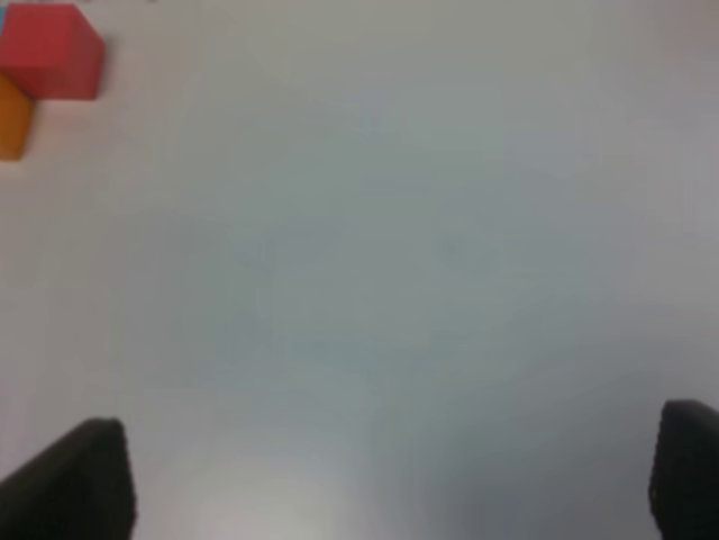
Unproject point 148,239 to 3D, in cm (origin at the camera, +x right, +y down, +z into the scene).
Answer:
(-11.1, -1.7, 35.8)

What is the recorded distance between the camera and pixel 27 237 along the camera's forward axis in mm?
360

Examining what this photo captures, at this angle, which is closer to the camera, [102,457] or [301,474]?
[102,457]

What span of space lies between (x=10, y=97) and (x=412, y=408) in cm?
26.4

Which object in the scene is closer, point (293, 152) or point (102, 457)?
point (102, 457)

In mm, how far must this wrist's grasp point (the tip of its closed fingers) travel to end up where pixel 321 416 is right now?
213

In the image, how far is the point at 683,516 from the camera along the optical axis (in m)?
0.109

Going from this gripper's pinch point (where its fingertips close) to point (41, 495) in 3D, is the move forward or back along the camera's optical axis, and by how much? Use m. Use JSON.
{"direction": "back", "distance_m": 0.029}

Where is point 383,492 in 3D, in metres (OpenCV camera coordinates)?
(0.010, 0.102, 0.317)

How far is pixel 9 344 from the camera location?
34.3 cm

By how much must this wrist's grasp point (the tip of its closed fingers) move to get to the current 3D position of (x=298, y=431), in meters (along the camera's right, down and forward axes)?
(-0.033, 0.046, 0.206)

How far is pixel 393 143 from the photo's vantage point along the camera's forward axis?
371 mm

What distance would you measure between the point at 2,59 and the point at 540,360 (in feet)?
1.014

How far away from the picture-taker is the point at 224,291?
349 mm

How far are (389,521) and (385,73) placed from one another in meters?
0.235

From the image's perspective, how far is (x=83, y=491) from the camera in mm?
102

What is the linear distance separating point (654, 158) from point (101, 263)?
0.293 m

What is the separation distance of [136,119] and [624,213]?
26.6cm

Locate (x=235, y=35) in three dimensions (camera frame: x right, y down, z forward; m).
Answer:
(-0.073, -0.135, 0.395)

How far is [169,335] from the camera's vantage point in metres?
0.342

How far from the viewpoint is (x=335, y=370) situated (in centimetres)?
33.5

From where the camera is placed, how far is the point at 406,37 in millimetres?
391

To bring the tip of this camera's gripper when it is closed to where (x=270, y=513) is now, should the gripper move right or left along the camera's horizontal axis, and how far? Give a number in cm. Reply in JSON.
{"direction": "left", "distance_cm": 4.4}

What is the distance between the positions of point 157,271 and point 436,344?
0.482 ft
